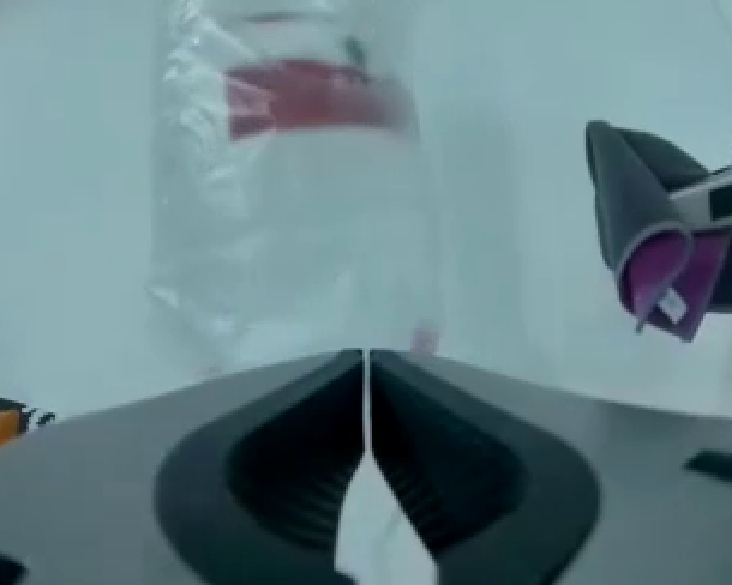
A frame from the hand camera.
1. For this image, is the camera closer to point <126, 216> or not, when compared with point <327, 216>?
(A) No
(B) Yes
A
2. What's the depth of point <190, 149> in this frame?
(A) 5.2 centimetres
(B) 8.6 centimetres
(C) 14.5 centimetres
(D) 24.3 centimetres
D
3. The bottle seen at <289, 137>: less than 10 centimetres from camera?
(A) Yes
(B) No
B
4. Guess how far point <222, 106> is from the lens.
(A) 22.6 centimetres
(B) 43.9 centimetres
A
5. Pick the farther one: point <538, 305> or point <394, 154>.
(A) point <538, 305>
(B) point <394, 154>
A
